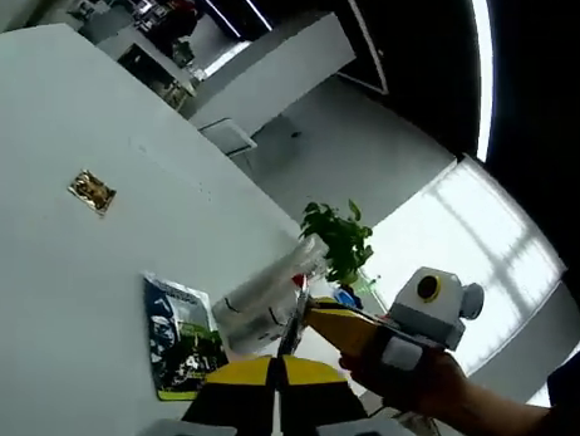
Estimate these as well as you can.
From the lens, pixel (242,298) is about 13.7 inches away.
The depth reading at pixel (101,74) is 21.4 inches.
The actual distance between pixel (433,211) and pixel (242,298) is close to 105.4 inches.
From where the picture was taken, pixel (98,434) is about 4.2 inches away.
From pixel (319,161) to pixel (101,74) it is 113.1 inches.
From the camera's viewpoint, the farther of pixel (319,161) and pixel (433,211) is pixel (319,161).
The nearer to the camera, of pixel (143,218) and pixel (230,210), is pixel (143,218).
